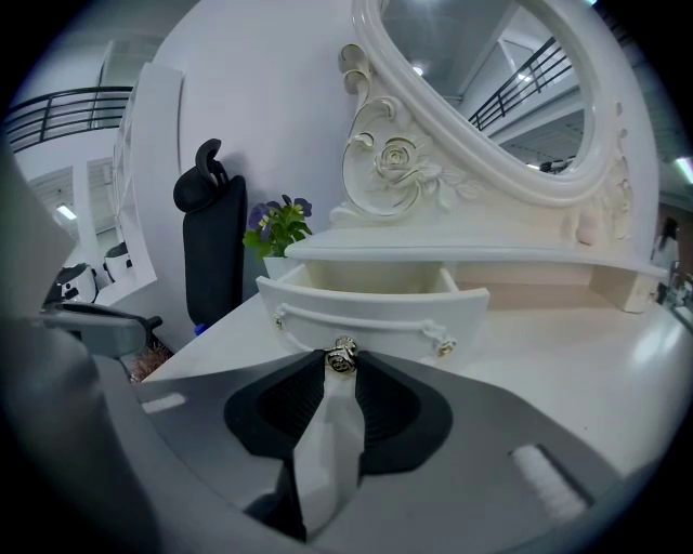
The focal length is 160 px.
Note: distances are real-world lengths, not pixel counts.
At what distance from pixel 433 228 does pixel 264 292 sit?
0.222 m

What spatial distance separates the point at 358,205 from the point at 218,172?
50.5 centimetres

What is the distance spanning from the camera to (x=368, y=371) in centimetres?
8.4

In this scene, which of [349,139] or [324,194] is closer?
[349,139]

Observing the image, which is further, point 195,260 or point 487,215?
point 195,260

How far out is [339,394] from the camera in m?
0.122

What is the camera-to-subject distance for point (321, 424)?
0.089 metres

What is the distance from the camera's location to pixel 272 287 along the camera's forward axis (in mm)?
126

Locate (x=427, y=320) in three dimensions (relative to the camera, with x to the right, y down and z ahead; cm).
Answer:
(5.2, 3.0, 9.7)

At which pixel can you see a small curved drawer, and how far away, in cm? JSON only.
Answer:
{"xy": [373, 315], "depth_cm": 10.4}

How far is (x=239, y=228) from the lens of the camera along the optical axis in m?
0.298

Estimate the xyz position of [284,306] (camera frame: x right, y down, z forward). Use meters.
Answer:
(-0.048, 0.025, 0.123)

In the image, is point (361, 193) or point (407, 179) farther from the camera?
point (361, 193)

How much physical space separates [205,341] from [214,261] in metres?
0.259

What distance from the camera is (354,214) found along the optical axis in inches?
9.95

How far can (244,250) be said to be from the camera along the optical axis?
0.326m

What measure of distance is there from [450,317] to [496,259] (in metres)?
0.075

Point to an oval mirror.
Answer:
(488, 97)

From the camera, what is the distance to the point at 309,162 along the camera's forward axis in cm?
32.0
